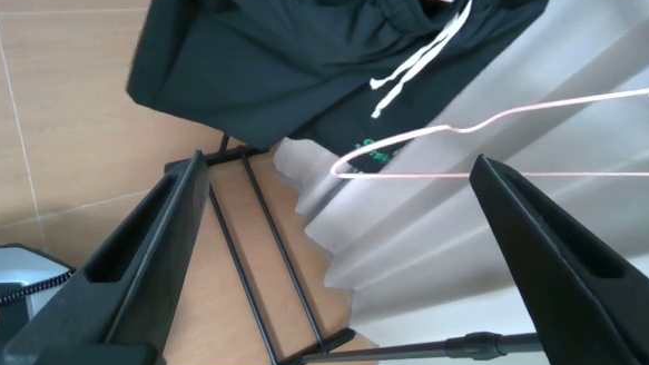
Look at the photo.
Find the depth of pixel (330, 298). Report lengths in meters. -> 1.24 m.
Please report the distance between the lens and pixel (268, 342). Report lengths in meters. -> 1.10 m.
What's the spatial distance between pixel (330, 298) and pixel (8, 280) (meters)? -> 0.88 m.
